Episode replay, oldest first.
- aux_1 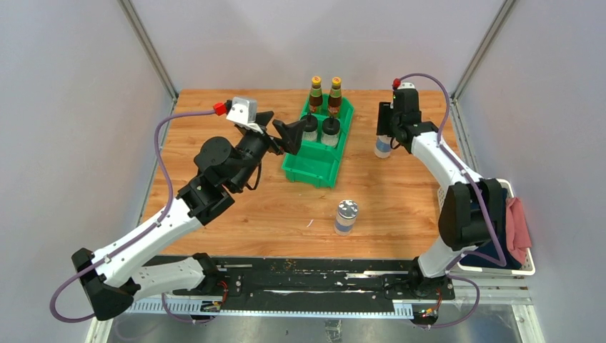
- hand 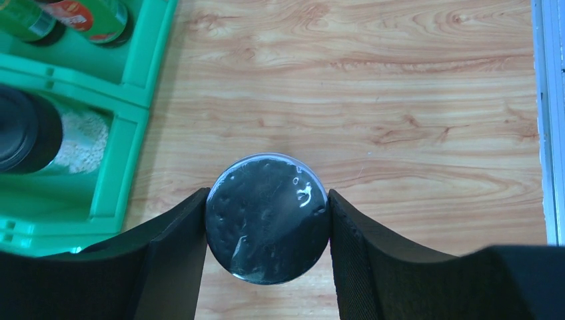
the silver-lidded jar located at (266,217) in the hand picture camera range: 124 millimeters
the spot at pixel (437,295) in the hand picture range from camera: 47 millimeters
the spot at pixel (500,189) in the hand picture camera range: 306 millimeters
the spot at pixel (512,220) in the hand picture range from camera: 305 millimeters
